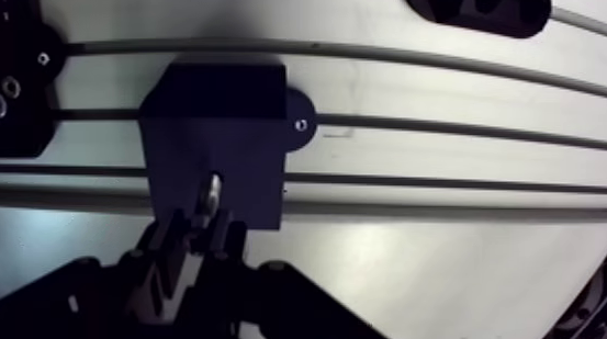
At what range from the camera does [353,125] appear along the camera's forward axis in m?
0.289

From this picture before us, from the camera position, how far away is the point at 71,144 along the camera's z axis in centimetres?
28.1

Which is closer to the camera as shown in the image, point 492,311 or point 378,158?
point 378,158

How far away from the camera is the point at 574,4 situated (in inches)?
9.27

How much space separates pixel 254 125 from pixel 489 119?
0.604ft

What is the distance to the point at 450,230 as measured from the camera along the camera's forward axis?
34.1cm

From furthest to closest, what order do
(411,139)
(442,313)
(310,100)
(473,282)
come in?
(442,313), (473,282), (411,139), (310,100)

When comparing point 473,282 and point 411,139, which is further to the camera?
point 473,282

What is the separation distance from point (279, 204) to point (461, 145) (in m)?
0.155

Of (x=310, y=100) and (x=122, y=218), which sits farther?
(x=122, y=218)

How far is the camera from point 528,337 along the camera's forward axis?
469 mm

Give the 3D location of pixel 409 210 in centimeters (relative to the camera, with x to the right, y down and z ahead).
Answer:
(8.7, 3.3, 33.5)

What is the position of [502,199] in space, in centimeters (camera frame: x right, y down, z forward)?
(17.4, 2.4, 33.8)

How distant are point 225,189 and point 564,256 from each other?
0.362 m

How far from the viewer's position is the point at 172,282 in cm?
14.5

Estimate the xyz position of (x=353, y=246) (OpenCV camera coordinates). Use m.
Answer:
(0.042, 0.064, 0.345)

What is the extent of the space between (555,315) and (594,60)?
34.1cm

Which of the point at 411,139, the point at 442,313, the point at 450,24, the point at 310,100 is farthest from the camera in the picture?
the point at 442,313

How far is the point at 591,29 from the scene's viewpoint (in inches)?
9.87

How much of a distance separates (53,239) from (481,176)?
1.217ft

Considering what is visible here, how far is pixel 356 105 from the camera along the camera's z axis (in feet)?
0.912

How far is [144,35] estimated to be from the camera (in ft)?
0.785

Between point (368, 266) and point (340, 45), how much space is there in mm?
195
